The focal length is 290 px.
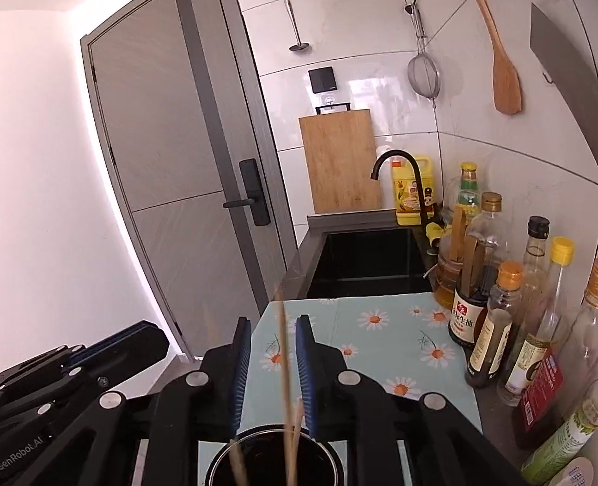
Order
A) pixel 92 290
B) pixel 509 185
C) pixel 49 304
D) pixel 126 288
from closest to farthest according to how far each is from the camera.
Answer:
pixel 509 185, pixel 49 304, pixel 92 290, pixel 126 288

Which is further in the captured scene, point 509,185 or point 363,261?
point 363,261

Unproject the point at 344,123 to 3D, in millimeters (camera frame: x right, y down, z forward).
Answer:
(163, -414, 920)

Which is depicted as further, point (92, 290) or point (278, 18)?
point (92, 290)

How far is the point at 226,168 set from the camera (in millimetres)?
1126

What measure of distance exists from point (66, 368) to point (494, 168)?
678 mm

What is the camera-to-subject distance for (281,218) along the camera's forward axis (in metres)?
1.159

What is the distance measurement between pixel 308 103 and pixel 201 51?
1.680 ft

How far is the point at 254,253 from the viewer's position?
1265 mm

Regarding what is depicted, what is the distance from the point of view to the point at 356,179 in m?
0.991

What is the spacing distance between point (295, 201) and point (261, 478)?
3.263 ft

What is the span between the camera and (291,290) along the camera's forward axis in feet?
2.360

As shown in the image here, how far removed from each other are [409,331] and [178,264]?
123.9 cm

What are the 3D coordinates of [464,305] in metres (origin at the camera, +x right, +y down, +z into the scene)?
(0.274, 0.097, 0.400)

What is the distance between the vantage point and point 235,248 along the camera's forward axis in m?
1.278

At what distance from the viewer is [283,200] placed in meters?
1.123

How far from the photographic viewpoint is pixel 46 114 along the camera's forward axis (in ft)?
2.812

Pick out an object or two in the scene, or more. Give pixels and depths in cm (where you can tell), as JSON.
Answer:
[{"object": "black utensil holder", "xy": [331, 457], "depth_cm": 16.9}, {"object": "blurred chopstick", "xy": [283, 365]}, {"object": "dark sink", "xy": [366, 258], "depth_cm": 102.6}]
